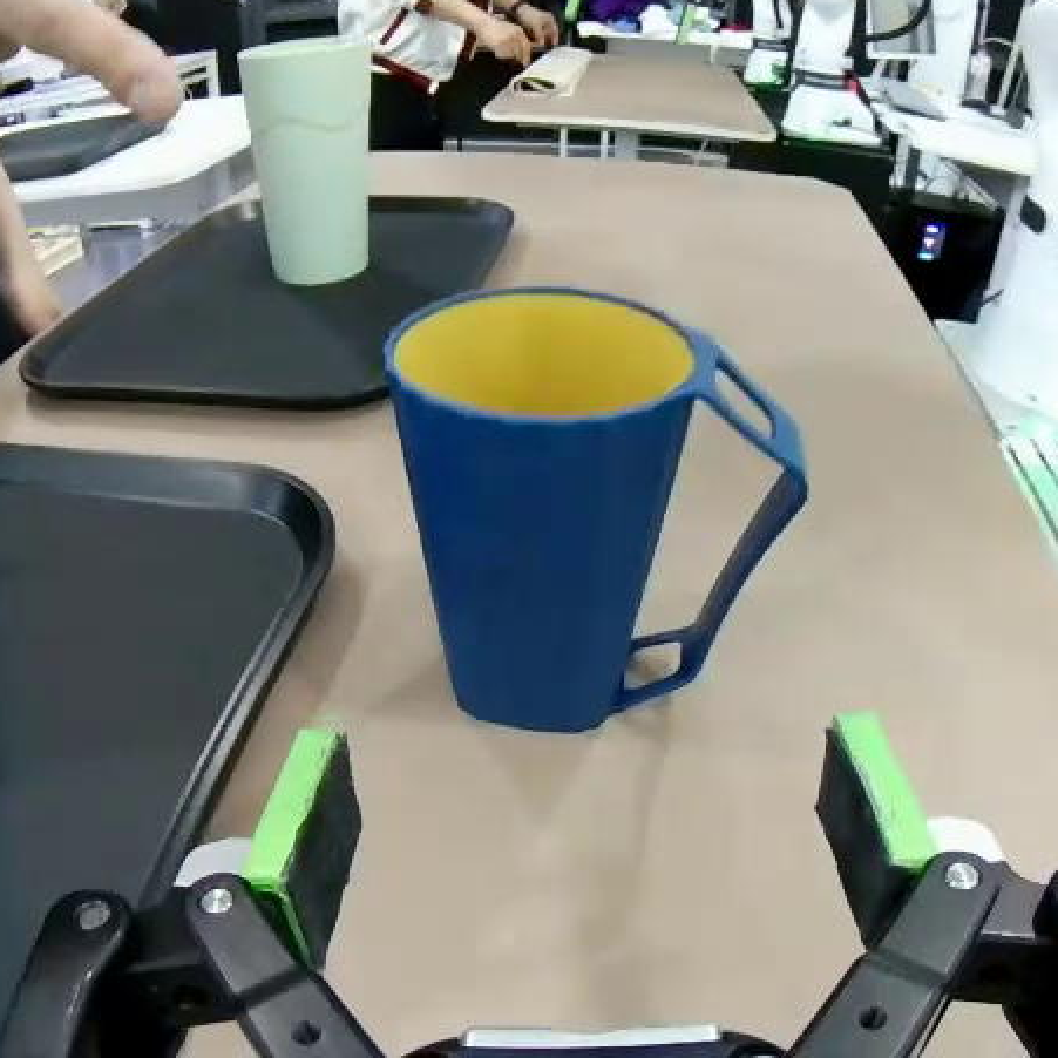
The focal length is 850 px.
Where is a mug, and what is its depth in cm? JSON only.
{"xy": [557, 519], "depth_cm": 19.4}
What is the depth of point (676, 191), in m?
0.759
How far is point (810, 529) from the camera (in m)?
0.342
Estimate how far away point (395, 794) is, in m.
0.228
